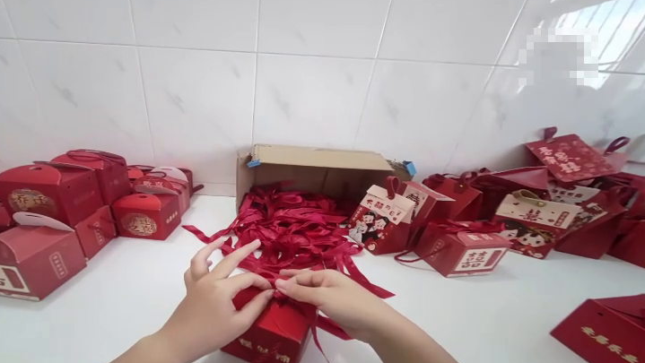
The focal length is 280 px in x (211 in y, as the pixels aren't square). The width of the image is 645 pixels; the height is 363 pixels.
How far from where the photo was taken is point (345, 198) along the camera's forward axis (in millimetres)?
787

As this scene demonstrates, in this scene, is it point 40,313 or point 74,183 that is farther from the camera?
point 74,183

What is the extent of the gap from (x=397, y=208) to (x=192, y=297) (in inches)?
16.48

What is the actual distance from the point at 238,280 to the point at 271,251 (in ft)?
0.803

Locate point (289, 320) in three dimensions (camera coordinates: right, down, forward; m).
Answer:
(-0.032, 0.182, 0.263)

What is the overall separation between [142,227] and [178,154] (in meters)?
0.305

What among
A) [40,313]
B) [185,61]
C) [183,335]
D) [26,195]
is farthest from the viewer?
[185,61]

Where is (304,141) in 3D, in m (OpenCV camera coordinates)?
(-0.050, -0.130, 0.730)

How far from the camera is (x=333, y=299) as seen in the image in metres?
0.250

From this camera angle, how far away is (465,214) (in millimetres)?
612

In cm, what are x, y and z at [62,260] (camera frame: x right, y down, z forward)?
(-37.3, 15.0, 33.5)

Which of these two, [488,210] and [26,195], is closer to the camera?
[26,195]

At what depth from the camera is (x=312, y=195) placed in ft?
2.231

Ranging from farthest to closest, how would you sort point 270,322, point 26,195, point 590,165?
1. point 590,165
2. point 26,195
3. point 270,322

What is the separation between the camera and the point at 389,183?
56.7 cm

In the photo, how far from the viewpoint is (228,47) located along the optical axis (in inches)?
23.90

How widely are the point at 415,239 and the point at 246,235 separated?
1.100 ft

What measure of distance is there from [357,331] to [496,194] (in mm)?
739

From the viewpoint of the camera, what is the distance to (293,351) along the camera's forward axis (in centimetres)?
25.1

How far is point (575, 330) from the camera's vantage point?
0.403 m

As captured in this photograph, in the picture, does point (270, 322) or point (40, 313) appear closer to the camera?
point (270, 322)

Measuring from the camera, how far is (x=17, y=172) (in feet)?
1.090

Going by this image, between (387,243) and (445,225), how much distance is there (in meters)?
0.108
